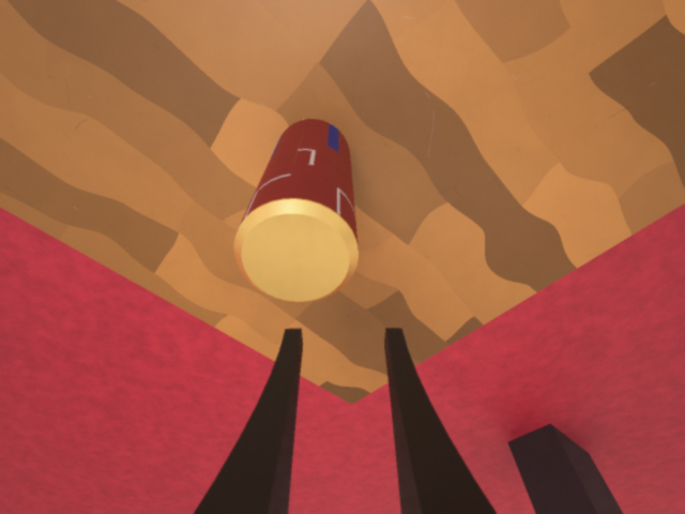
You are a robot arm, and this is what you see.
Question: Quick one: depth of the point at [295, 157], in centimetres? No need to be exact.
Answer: 17 centimetres

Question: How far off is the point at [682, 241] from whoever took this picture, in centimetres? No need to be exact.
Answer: 113 centimetres

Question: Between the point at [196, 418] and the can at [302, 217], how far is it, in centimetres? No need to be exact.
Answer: 185 centimetres

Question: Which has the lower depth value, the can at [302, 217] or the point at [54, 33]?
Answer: the can at [302, 217]

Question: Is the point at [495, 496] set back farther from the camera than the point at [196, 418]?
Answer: yes

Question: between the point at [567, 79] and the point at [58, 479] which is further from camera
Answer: the point at [58, 479]

